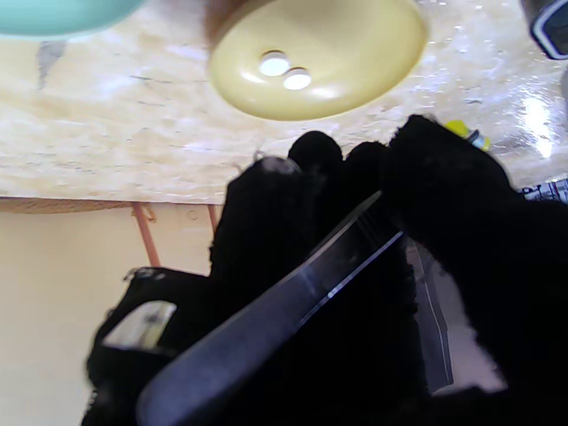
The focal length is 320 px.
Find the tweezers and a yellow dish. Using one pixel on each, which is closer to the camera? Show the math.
Tweezers: pixel (274, 319), depth ~ 6.5 cm
Yellow dish: pixel (352, 52), depth ~ 15.9 cm
Comparison: 6.5 < 15.9
Answer: tweezers
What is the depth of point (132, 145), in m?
0.257
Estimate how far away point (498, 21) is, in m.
0.166
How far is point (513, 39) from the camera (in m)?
0.183
